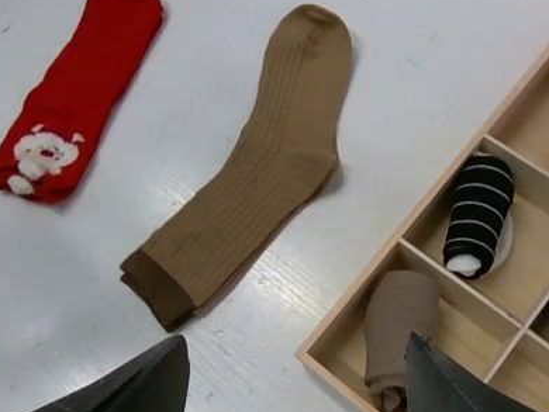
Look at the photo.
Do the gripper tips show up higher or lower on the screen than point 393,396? higher
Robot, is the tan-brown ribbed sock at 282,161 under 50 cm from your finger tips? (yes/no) yes
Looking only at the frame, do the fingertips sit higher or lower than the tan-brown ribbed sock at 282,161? lower
